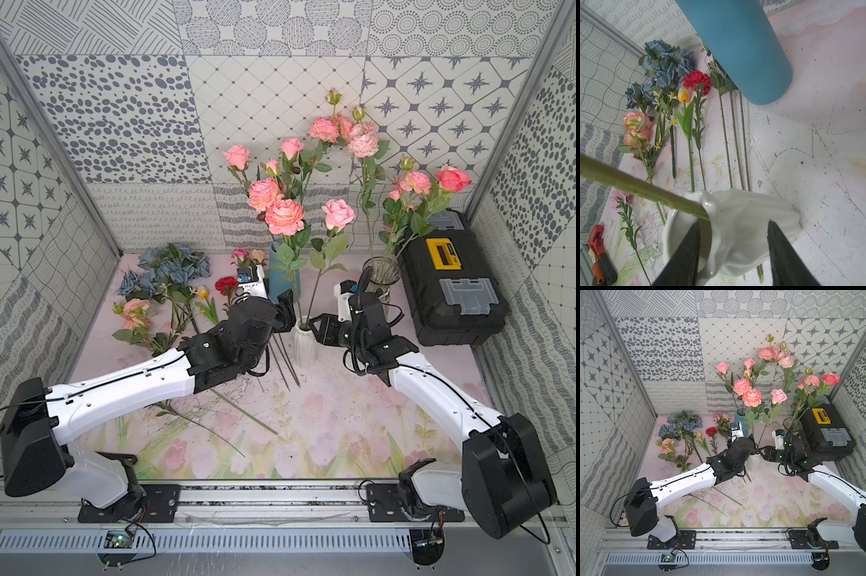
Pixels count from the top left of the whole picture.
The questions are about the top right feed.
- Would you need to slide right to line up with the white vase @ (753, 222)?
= Yep.
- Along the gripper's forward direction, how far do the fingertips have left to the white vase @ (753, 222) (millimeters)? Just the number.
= 25
